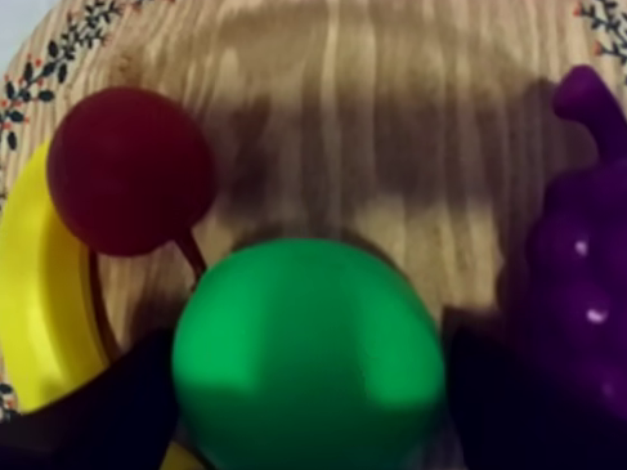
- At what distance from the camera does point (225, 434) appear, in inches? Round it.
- 4 inches
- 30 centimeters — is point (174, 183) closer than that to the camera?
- yep
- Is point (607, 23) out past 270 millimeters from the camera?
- nope
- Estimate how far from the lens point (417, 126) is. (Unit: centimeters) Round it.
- 15 centimeters
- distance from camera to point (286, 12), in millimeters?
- 152 millimeters
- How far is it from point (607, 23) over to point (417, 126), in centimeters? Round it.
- 7 centimeters
